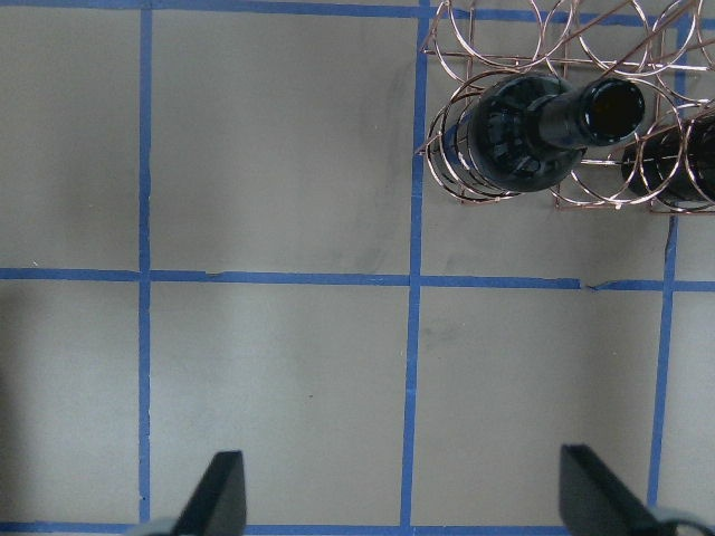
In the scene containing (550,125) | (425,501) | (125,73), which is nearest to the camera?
(550,125)

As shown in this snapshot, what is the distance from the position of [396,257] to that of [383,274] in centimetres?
1.9

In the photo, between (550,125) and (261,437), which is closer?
(550,125)

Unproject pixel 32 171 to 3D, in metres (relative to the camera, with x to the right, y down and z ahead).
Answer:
(-0.293, -0.083, 0.455)

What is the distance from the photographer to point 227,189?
18.15 inches

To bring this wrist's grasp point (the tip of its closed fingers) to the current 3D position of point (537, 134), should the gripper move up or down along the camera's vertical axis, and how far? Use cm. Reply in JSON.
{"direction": "up", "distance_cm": 12.8}

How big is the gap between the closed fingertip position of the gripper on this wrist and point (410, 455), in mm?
347

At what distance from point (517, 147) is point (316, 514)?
38.2 cm

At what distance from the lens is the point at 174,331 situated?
469 millimetres

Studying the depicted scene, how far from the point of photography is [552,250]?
0.47 meters

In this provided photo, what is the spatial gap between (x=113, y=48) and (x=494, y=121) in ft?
1.14

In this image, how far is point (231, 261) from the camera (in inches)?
18.34

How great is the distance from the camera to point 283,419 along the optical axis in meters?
0.48

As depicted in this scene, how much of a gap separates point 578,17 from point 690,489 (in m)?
0.46

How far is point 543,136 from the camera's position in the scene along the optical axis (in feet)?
0.86

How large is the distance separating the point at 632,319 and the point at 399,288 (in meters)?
0.22

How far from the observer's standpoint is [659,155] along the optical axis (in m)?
0.41

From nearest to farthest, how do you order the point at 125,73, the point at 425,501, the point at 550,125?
the point at 550,125 < the point at 125,73 < the point at 425,501

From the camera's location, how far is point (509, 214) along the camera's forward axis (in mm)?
470

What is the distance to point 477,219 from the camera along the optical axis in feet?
1.54

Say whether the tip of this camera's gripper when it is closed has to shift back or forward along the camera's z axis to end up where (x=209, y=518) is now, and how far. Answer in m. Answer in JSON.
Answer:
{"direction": "back", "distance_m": 0.049}

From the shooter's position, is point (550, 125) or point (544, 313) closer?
point (550, 125)

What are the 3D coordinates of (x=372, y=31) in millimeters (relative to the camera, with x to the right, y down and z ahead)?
(7, -205, 455)

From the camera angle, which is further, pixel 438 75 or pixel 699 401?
pixel 699 401

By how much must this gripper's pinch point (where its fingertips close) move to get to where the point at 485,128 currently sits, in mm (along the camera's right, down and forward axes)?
(60, -140, 142)

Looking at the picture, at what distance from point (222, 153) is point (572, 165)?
0.30 meters

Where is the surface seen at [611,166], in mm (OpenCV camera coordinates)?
(224, -89, 467)
